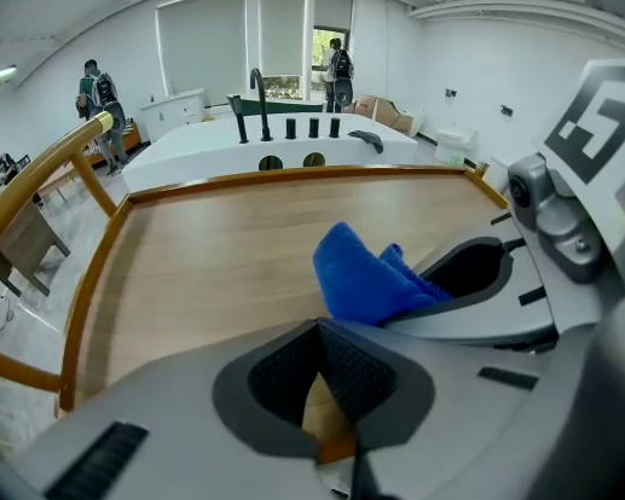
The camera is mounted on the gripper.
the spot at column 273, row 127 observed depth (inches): 31
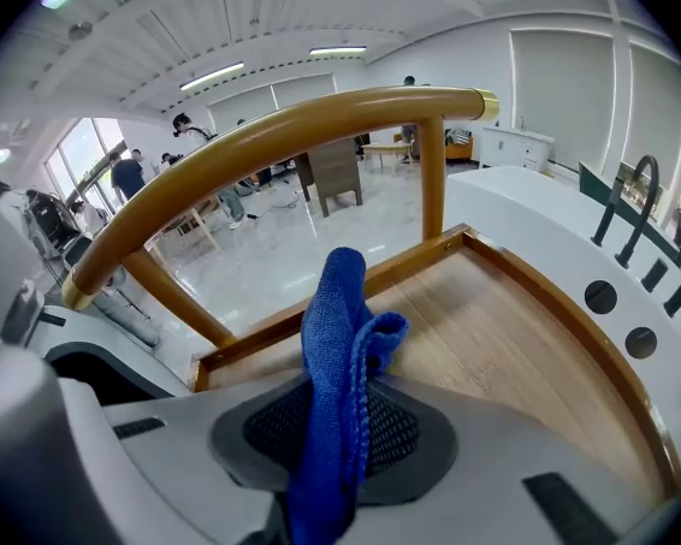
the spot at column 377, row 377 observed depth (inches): 3
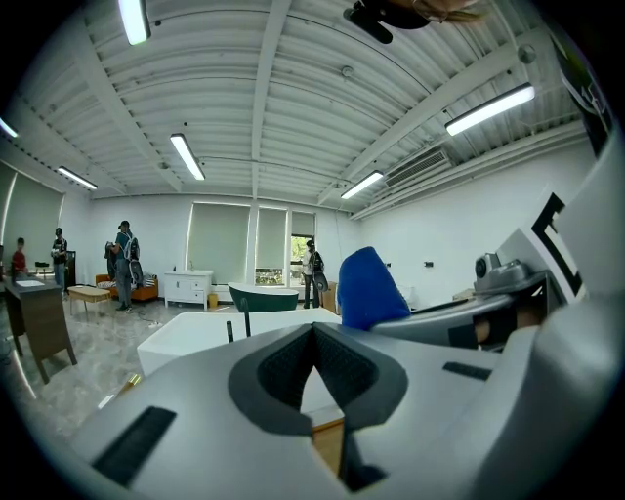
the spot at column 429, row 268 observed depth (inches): 99
